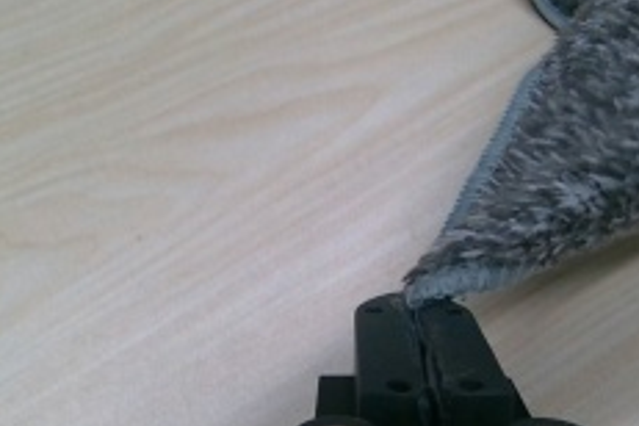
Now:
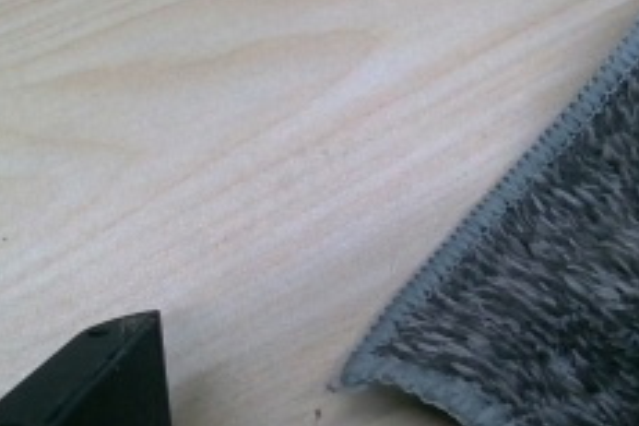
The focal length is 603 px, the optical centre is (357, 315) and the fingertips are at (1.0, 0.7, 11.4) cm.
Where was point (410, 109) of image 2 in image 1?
[410, 132]
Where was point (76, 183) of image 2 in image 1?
[184, 198]
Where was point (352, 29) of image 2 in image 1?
[363, 85]
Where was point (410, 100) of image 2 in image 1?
[409, 127]
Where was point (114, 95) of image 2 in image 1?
[204, 140]
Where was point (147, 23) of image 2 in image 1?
[220, 93]
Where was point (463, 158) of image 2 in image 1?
[450, 159]
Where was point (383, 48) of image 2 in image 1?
[386, 95]
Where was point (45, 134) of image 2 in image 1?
[158, 168]
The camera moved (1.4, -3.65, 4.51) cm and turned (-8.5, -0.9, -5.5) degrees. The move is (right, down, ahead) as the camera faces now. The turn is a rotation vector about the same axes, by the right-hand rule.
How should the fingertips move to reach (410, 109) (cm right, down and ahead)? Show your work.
Same point in image 1: (410, 132)
Lens distortion: small
Corrected for the turn = (410, 132) rotated by (8.5, 0.9, 5.5) degrees = (446, 36)
Parallax in y = 36 − 109 = -73 px
Pixels from centre = 36 − 315 = -279 px
Depth = (focal length × move down − pixels from centre × move ahead) ÷ parallax = (603 × (-3.65) − (-279) × 4.51) ÷ (-73) = (-2200.95 − (-1258.29)) ÷ (-73) = -942.66 ÷ (-73) = 12.9 cm
Right of the camera = (x − centre x) × depth ÷ focal length = (410 − 357) × 12.9 ÷ 603 = 1.1 cm
Down from the camera = (y − centre y) × depth ÷ focal length = (109 − 315) × 12.9 ÷ 603 = -4.4 cm
Offset = (right, down, depth) − fingertips = (1.1, -4.4, 12.9) − (1.0, 0.7, 11.4) = (0.1, -5.1, 1.5) cm
Between the fingers? no
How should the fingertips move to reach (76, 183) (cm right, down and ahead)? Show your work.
Same point in image 1: (184, 198)
Lens distortion: small
Corrected for the turn = (184, 198) rotated by (8.5, 0.9, 5.5) degrees = (204, 86)
Parallax in x = 204 − 76 = 128 px
Pixels from centre = 204 − 357 = -153 px
Depth = (focal length × move right − pixels from centre × move ahead) ÷ parallax = (603 × 1.4 − (-153) × 4.51) ÷ 128 = (844.2 − (-690.03)) ÷ 128 = 1534.23 ÷ 128 = 12.0 cm
Right of the camera = (x − centre x) × depth ÷ focal length = (76 − 357) × 12.0 ÷ 603 = -5.6 cm
Down from the camera = (y − centre y) × depth ÷ focal length = (183 − 315) × 12.0 ÷ 603 = -2.6 cm
Offset = (right, down, depth) − fingertips = (-5.6, -2.6, 12.0) − (1.0, 0.7, 11.4) = (-6.6, -3.3, 0.6) cm
Between the fingers? no
